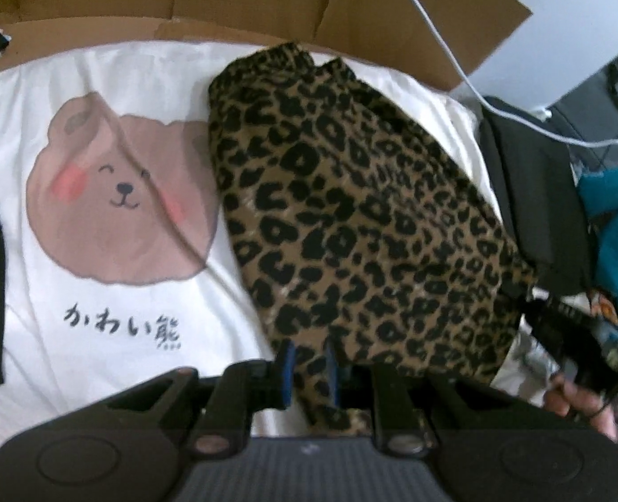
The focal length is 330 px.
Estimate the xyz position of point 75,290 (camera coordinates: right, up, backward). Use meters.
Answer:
(-0.184, -0.029, -0.212)

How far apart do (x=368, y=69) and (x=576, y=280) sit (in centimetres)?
42.0

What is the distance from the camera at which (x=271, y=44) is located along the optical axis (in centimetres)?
37.3

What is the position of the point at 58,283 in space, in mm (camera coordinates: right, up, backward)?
(-199, -23, -206)

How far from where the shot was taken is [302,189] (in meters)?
0.27

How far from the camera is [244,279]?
0.837 ft

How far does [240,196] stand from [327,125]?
0.11 metres

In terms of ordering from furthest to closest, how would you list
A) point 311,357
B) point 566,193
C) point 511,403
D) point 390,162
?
point 566,193
point 390,162
point 311,357
point 511,403

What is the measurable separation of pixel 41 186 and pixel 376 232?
0.996ft

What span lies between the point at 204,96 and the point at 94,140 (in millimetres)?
118

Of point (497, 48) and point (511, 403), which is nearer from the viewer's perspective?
point (511, 403)

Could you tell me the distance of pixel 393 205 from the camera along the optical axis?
0.29 m

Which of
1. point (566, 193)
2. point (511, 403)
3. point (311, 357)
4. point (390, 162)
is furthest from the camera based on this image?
point (566, 193)

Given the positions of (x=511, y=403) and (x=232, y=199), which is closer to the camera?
(x=511, y=403)

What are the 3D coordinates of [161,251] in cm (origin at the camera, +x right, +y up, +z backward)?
(-11.5, 0.1, -24.1)

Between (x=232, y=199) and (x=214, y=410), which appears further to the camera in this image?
(x=232, y=199)

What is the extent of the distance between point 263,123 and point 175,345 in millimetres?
192

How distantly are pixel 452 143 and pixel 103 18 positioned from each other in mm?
512

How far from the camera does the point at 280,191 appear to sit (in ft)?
0.86

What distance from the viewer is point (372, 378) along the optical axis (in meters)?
0.09

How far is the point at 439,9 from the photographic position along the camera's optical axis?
0.30m

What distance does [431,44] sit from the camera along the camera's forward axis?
1.182 feet

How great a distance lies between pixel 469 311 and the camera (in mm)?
300
